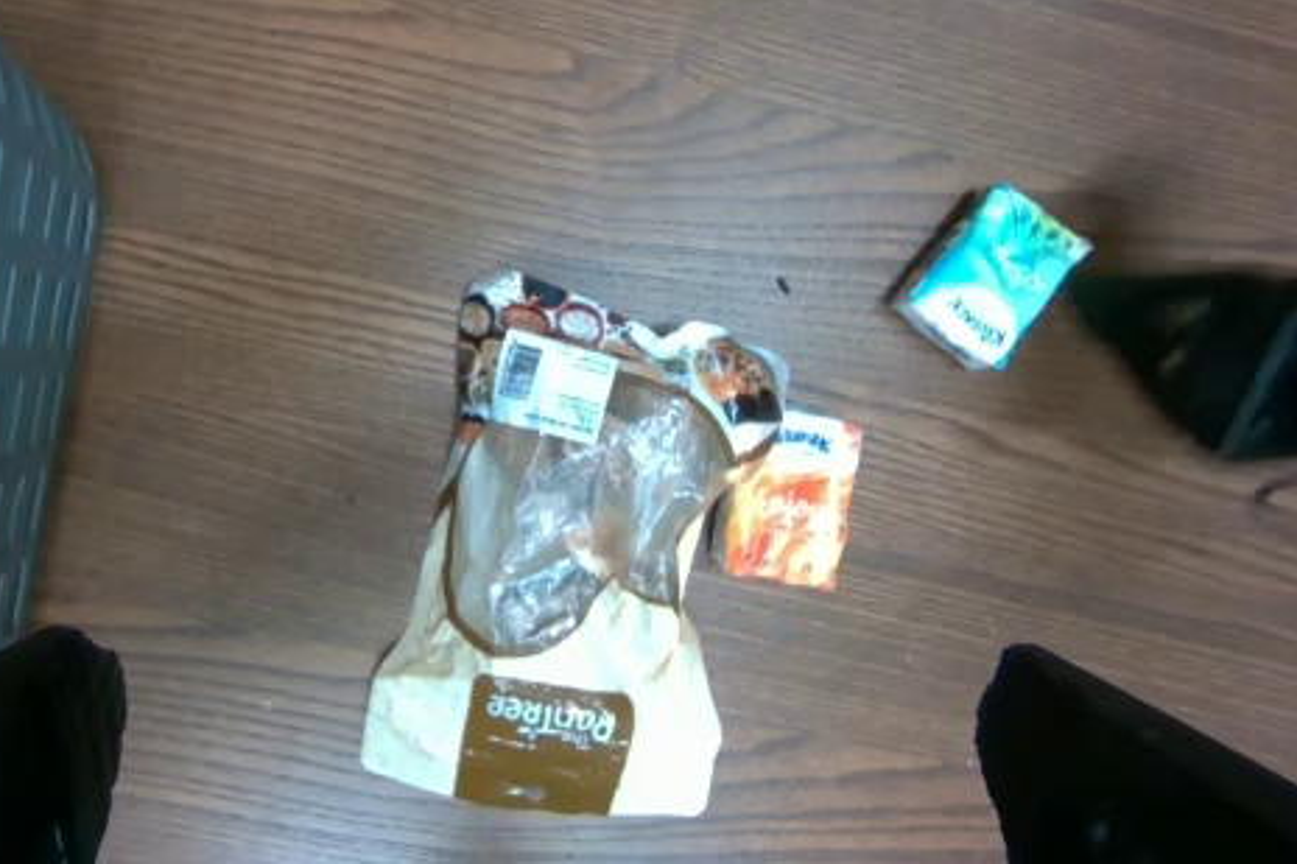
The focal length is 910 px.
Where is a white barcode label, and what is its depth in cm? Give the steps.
Pixel: (554, 376)
Opposite edges: (498, 373), (603, 401)
Size in the image = √((603 − 498)² + (401 − 373)²) = 109 px
True size ≈ 4.6 cm
Distance = focal length × true size / size in the image = 910 × 4.6 / 109 = 38.4 cm
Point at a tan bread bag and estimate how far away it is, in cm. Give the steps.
Pixel: (543, 706)
Opposite edges: (524, 807), (638, 326)
Size in the image = √((638 − 524)² + (807 − 326)²) = 494 px
True size ≈ 20.9 cm
Distance = focal length × true size / size in the image = 910 × 20.9 / 494 = 38.5 cm
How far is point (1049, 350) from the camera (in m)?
0.43
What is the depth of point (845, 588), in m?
0.42
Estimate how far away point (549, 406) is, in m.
0.38
